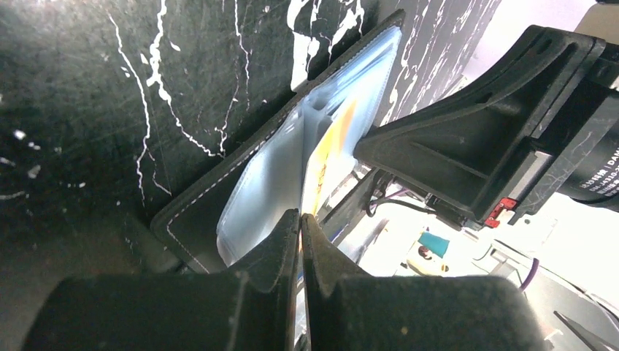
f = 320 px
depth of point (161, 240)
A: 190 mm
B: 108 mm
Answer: B: 108 mm
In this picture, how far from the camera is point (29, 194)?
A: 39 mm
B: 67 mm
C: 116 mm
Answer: B: 67 mm
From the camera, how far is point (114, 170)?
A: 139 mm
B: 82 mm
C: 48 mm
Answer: B: 82 mm
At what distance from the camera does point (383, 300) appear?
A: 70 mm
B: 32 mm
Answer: B: 32 mm
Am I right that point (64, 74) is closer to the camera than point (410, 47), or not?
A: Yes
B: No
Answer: A: Yes
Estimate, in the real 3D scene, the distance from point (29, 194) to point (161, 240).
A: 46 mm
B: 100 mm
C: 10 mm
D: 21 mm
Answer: A: 46 mm
